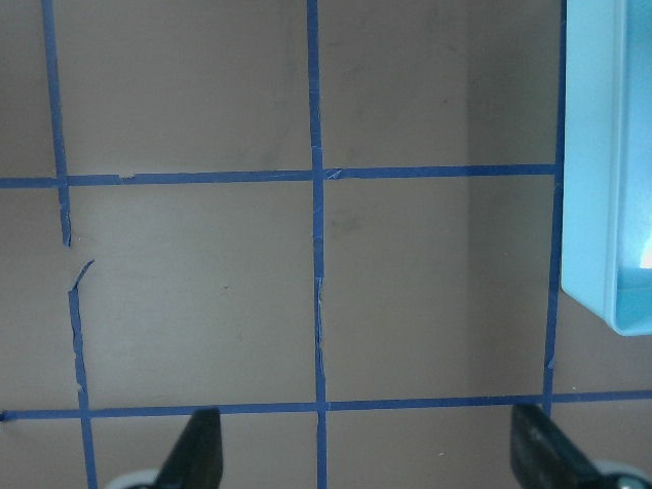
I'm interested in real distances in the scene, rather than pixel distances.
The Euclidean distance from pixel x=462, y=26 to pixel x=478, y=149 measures 11 centimeters.
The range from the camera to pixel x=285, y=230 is 47 centimeters.
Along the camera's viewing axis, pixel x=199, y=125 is 45 centimeters out.
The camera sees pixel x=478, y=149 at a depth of 46 centimeters.
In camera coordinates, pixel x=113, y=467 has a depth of 51 centimeters.
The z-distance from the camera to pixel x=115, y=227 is 47 centimeters.
